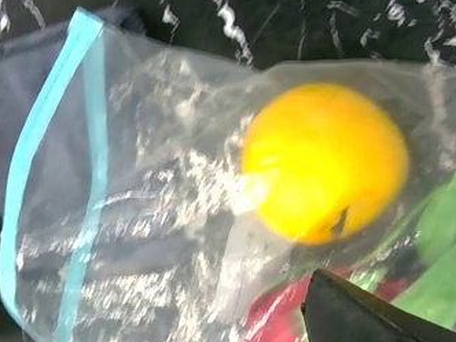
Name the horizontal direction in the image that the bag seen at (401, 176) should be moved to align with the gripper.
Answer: left
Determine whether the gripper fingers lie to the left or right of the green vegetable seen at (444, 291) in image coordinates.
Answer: left
